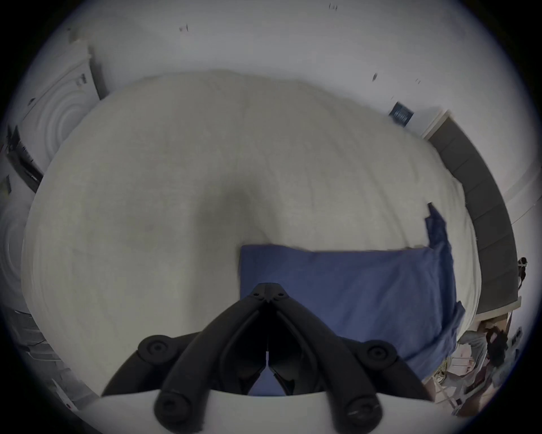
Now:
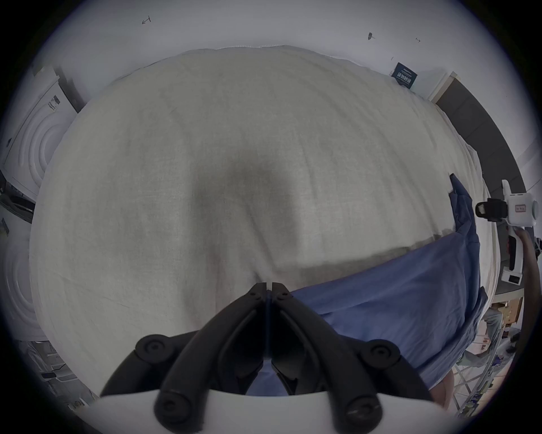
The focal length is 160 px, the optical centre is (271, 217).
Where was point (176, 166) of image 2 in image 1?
[210, 173]
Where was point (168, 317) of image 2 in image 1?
[191, 290]
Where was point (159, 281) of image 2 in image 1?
[189, 259]
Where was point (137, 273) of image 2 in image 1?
[168, 251]
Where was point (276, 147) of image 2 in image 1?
[287, 171]
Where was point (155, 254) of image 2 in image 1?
[189, 237]
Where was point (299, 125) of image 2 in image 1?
[305, 156]
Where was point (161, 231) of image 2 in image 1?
[195, 220]
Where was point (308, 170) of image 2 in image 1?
[309, 191]
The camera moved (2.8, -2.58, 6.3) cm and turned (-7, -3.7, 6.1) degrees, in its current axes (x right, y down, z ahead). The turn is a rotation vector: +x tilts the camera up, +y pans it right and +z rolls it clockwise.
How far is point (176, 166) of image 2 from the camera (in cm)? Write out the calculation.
Match in image 1: (210, 173)
Lens distortion: too large to triangulate
Depth: about 17.0 cm
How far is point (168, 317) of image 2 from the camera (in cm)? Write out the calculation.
Match in image 1: (191, 290)
Lens distortion: too large to triangulate
Depth: about 12.0 cm
